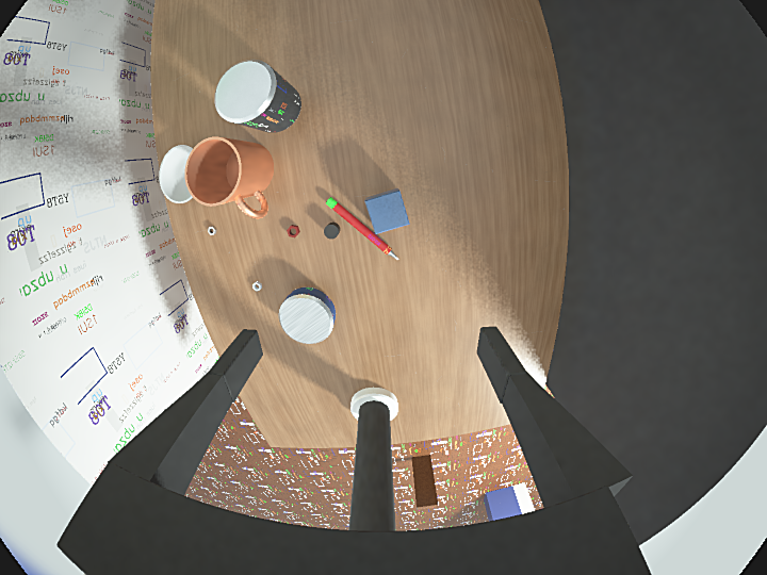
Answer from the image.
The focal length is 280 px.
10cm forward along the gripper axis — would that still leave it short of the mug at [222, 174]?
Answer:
Yes.
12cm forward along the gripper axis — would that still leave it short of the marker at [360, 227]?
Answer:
Yes.
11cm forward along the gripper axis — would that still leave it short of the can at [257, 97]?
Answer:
Yes.
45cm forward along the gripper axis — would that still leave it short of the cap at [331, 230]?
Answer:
No.
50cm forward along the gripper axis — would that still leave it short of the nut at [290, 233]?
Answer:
No.
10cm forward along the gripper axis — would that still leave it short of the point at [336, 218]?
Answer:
Yes.
